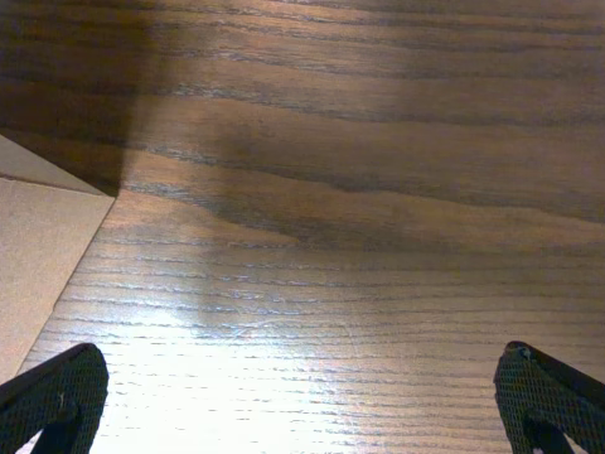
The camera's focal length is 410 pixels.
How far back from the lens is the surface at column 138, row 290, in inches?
The camera is 5.8 inches from the surface at column 138, row 290.
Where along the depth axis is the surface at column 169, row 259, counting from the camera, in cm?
Approximately 14.8 centimeters.
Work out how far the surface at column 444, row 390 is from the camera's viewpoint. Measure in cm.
About 15.0 centimeters from the camera.
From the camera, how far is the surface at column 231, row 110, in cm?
The surface at column 231, row 110 sits about 14.9 centimeters away.
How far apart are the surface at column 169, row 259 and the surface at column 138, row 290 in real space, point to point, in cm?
1.6 centimeters
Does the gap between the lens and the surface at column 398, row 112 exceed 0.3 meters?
nope
